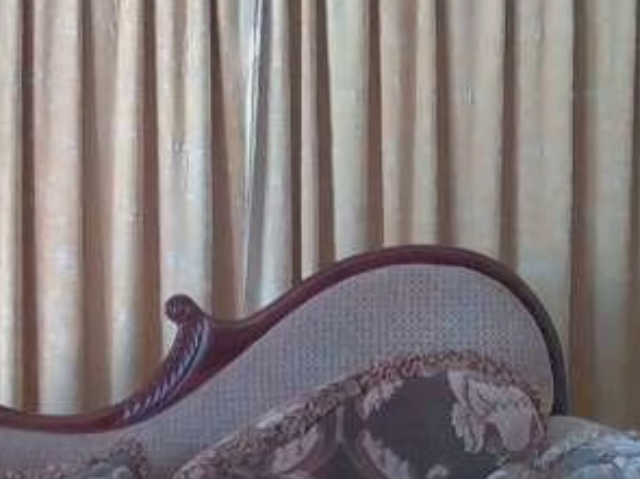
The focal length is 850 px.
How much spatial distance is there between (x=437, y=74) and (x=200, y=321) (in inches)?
41.70

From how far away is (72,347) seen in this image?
7.516 ft

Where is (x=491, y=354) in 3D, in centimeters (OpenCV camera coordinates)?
(34.3, 23.6, 176.2)

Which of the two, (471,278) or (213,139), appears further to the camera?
(213,139)

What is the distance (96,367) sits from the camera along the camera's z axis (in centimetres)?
231.7

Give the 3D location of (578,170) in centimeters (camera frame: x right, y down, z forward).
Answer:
(69.7, -18.3, 245.8)

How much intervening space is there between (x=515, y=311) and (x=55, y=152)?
130.2 cm

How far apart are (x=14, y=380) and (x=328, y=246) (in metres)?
0.963

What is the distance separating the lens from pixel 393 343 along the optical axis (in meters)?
1.752

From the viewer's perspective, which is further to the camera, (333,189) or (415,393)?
(333,189)

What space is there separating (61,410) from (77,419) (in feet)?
1.714

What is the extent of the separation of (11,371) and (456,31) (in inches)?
61.55

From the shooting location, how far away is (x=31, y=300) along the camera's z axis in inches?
91.20

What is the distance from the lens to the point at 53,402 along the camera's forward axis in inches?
89.53

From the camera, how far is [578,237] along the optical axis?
2446mm

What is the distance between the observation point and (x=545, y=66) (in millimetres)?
2464

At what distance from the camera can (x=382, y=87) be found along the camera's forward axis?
2458mm

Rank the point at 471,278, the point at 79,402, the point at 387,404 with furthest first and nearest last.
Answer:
the point at 79,402 > the point at 471,278 > the point at 387,404

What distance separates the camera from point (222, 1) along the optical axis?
94.06 inches

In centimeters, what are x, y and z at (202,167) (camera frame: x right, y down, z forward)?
(-32.3, -19.4, 233.3)

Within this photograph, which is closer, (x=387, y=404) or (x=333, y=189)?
(x=387, y=404)

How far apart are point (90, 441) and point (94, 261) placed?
0.718m

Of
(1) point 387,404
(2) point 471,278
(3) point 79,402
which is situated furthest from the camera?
(3) point 79,402
